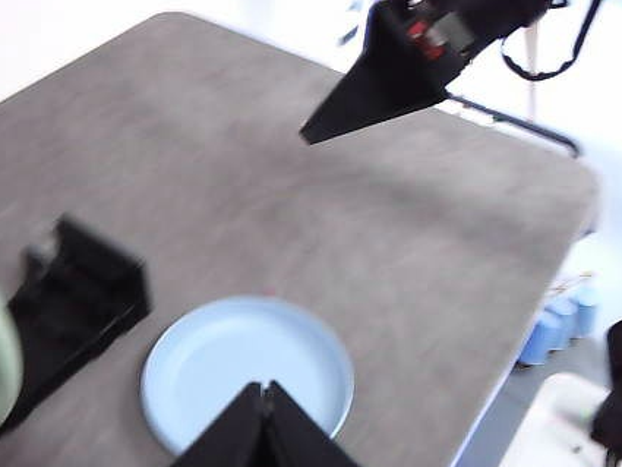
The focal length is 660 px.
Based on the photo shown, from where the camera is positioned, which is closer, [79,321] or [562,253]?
[79,321]

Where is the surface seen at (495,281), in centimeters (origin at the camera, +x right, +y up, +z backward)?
(20.7, -5.5, -76.7)

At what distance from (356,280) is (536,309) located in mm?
196

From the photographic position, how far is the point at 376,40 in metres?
0.431

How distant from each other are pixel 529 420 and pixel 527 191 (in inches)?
13.31

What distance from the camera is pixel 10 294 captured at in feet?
2.274

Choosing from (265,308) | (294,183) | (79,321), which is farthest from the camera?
(294,183)

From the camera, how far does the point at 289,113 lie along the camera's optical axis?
0.966 meters

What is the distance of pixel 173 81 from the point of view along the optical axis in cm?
100.3

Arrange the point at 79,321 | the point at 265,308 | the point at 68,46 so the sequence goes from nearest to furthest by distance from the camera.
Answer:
the point at 79,321
the point at 265,308
the point at 68,46

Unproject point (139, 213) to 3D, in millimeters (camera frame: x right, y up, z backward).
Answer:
(-208, 25, -798)

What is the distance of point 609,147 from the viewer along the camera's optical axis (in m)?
2.233

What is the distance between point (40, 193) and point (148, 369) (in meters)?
0.313

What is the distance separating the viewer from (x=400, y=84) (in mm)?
436

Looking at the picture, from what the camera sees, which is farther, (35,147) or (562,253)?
(35,147)

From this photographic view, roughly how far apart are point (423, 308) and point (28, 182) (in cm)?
50.7

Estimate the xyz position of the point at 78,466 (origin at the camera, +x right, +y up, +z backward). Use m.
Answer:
(-0.207, -0.207, -0.570)

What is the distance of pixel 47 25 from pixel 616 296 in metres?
1.478

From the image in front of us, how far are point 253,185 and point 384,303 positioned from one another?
0.784 ft

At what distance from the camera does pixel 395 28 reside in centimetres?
41.7

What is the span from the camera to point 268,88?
1005 mm

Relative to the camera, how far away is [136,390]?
629mm

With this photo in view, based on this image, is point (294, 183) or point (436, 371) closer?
point (436, 371)
